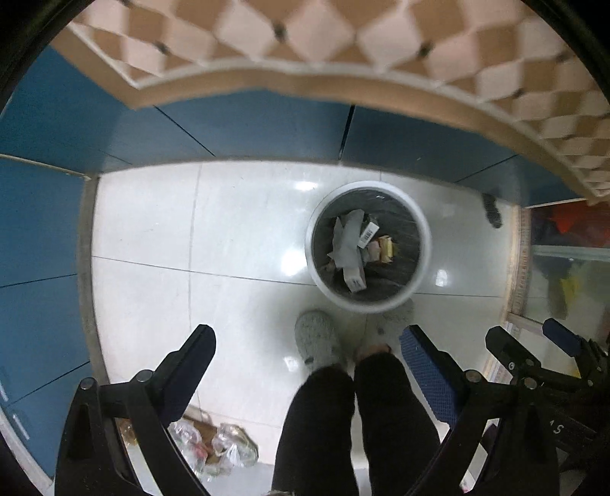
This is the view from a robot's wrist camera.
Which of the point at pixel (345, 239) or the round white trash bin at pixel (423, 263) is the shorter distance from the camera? Looks like the round white trash bin.
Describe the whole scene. A wide-angle view looks down on a room with a shiny pale tiled floor, blue cabinets and a brown and cream checked surface. A round bin with a pale rim and some rubbish inside stands on the floor, in front of a person in black trousers and grey shoes. Dark gripper jaws show at the lower edge, with some plastic bags on the floor at the lower left.
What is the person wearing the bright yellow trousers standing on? The trousers are black; the person is standing on a pale tiled floor.
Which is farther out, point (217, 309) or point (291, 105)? That would be point (217, 309).
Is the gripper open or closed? Open, with its jaws wide apart.
